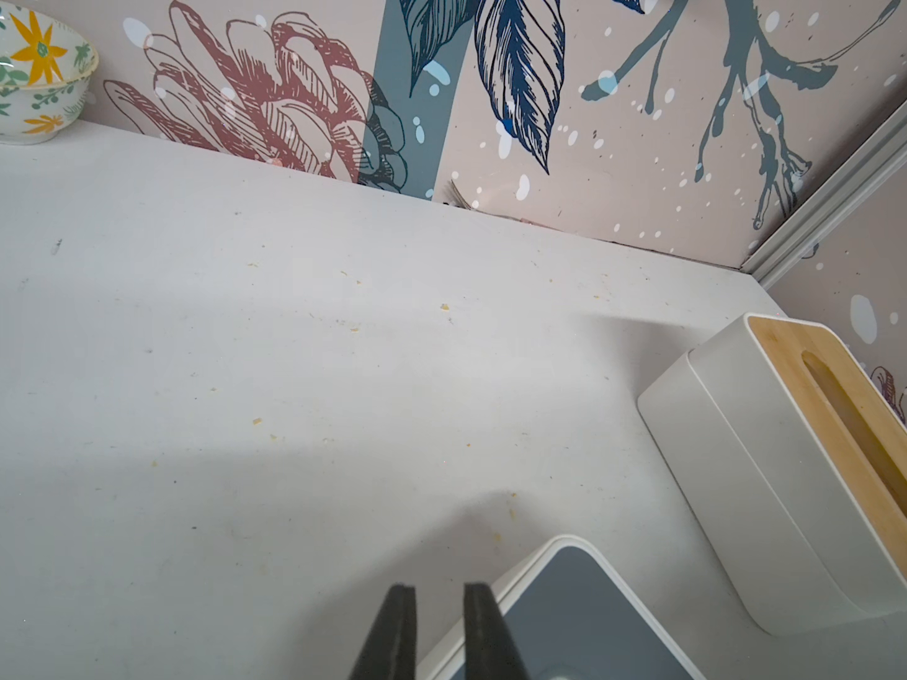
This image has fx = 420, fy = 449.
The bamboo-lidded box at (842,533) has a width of 0.15 m.
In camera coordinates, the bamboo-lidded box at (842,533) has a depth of 0.23 m.
